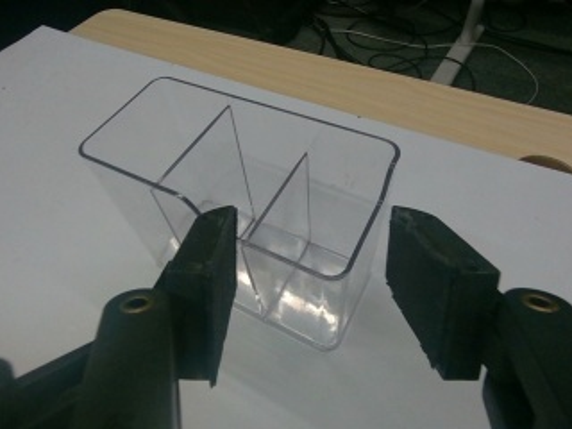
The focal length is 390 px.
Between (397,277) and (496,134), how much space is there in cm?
28.5

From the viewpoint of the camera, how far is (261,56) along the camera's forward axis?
1.380ft

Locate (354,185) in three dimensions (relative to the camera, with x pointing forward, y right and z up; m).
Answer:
(0.187, 0.033, 0.014)

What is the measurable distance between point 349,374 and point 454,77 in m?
1.33

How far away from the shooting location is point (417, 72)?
4.450 feet

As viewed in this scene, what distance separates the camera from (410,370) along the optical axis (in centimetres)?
20.0

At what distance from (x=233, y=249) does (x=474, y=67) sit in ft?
5.01

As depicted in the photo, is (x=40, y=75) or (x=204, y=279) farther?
(x=40, y=75)

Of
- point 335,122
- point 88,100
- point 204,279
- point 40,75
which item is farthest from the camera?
point 40,75

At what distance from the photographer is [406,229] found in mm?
90

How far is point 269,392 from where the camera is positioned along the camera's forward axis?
7.82 inches

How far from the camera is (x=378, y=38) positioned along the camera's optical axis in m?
1.50

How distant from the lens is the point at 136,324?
0.06m

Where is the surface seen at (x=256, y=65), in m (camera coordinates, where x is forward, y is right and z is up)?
(0.410, -0.031, 0.158)

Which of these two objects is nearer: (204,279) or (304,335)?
(204,279)

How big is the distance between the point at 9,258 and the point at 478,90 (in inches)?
54.62

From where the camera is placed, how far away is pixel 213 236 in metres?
0.09

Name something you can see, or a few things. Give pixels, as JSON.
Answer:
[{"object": "clear divided box", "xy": [258, 206]}]
